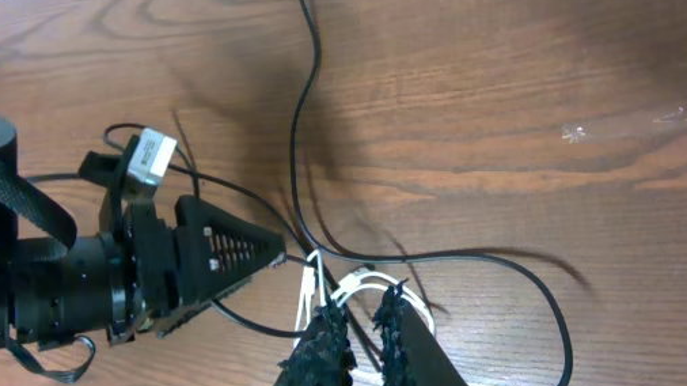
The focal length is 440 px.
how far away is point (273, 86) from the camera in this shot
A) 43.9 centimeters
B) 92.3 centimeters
A)
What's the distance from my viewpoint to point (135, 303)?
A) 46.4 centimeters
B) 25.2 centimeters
B)
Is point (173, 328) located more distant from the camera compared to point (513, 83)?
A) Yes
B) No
B)
